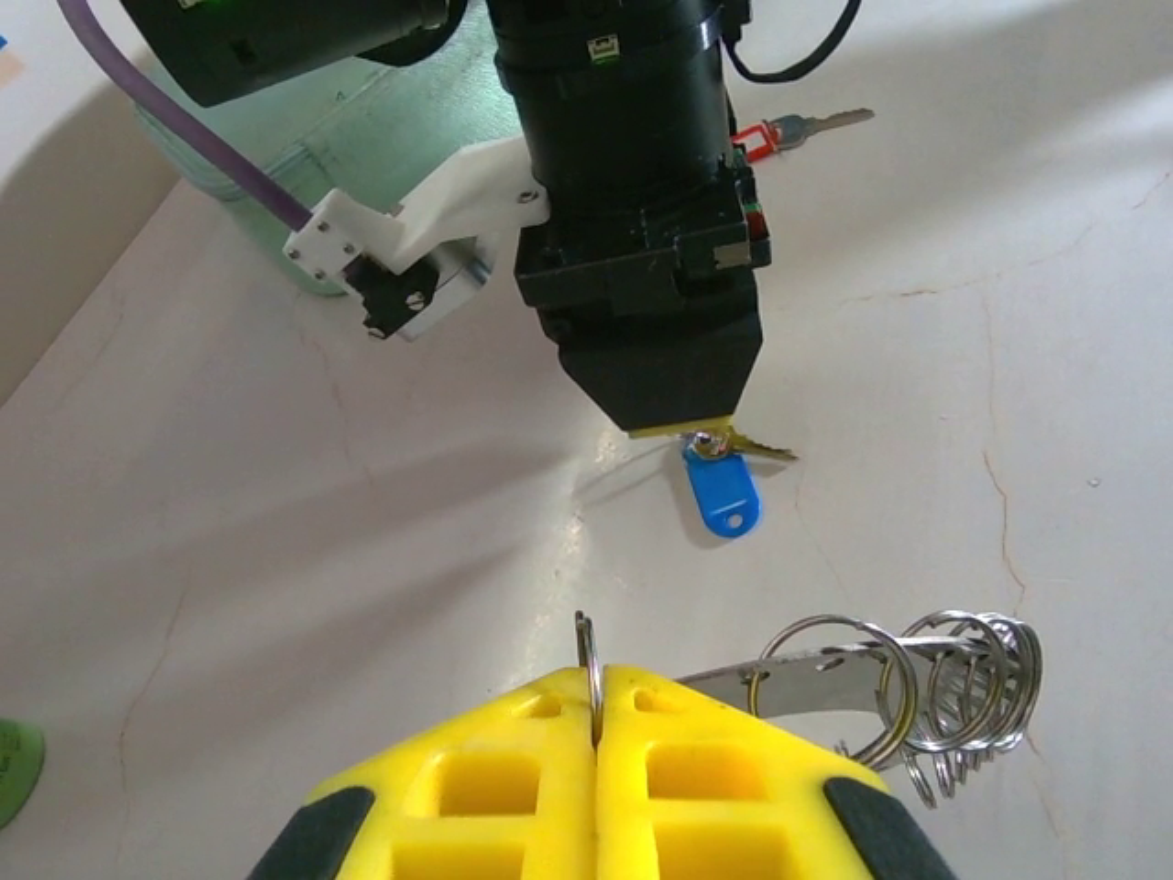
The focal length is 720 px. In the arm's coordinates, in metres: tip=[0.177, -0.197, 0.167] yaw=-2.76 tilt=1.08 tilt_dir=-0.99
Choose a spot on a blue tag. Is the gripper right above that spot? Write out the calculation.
Blue tag: pixel (723, 486)
Going straight down, the gripper lands at: (784, 828)
Error right in the image ≈ -0.003 m
Error up in the image ≈ 0.112 m
Image right, in the arm's axes = (cos(yaw), sin(yaw)) = (cos(-2.76), sin(-2.76)) = (-0.928, -0.372)
Image up, in the arm's axes = (-sin(yaw), cos(yaw)) = (0.372, -0.928)
Move = error right × image right + error up × image up = -0.003 × (-0.928, -0.372) + 0.112 × (0.372, -0.928) = (0.044, -0.103) m
Target = tip + move = (0.177, -0.197) + (0.044, -0.103) = (0.221, -0.300) m
Length of the move = √(0.044² + (-0.103)²) = 0.112 m
Lined up (within 0.02 m)? 0.112 ≥ 0.02, so no
